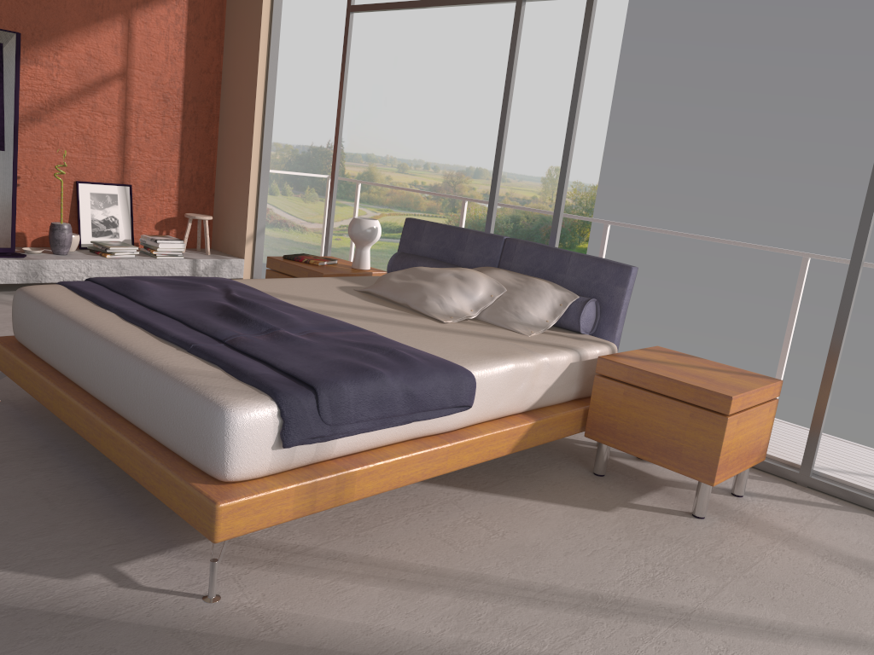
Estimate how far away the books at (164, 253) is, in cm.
647.0
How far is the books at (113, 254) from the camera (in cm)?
618.9
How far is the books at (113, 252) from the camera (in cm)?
620.0
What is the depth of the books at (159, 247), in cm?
645.6
